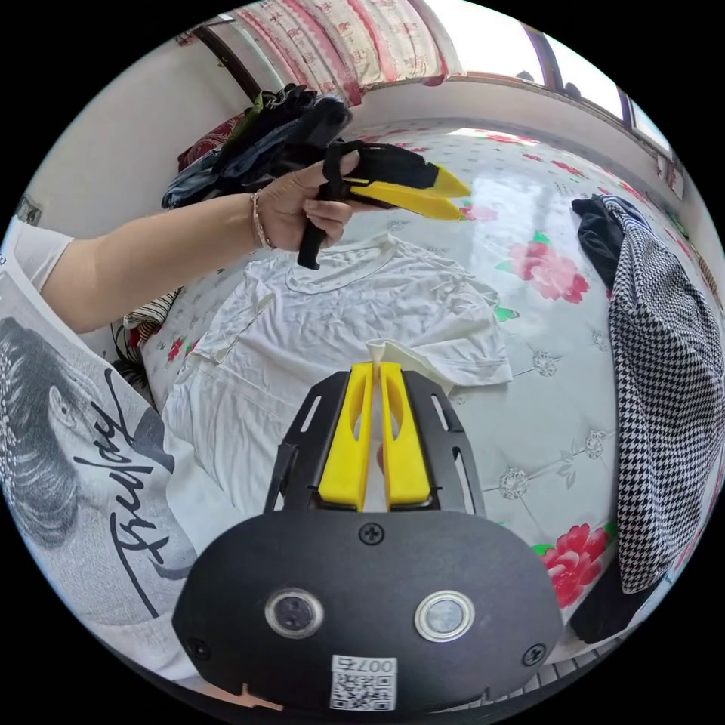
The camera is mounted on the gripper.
distance camera the point at (247, 492)
Answer: Approximately 8.2 inches.
what is distance between the point at (507, 345) and the point at (305, 255)
Answer: Approximately 9.0 inches.
Which has more distance from the camera: the point at (307, 529) or the point at (195, 325)?
Answer: The point at (195, 325).
Depth estimate for the point at (507, 345), please.
Answer: Approximately 7.5 inches.
